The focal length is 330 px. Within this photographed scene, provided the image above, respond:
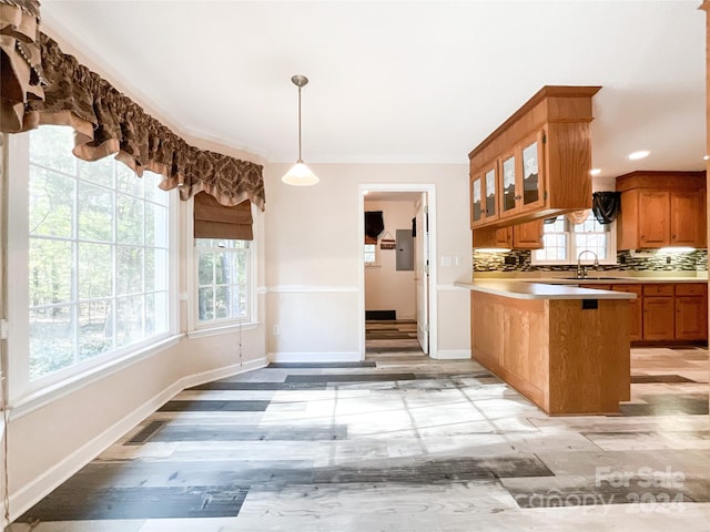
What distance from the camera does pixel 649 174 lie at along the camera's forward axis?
4664 millimetres

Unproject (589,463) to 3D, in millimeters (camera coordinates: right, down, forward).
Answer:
(1308, 1104, 1867)

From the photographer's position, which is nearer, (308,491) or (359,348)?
(308,491)

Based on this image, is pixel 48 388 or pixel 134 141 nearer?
pixel 48 388

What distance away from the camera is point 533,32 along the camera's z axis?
1.83 meters

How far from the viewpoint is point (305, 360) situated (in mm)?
3932

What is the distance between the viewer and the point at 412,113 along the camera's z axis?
280 cm

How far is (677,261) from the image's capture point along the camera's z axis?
5.03 meters

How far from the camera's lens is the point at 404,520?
58.0 inches

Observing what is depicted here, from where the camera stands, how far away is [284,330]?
395 centimetres

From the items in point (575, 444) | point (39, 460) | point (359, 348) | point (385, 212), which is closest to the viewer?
point (39, 460)

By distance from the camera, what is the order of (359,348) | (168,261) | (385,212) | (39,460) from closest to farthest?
(39,460), (168,261), (359,348), (385,212)

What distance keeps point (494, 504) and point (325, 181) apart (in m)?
3.34

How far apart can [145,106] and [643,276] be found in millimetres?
6545

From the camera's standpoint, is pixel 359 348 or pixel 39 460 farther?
pixel 359 348

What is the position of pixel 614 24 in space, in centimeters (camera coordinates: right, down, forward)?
(138, -128, 178)

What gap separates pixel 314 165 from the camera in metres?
3.94

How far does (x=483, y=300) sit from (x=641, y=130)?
218cm

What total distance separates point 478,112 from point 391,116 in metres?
0.73

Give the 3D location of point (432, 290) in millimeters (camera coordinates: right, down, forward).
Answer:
(925, 300, 4020)

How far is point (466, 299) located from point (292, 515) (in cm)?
306

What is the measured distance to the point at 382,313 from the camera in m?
6.75

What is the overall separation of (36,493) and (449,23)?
3.13 metres
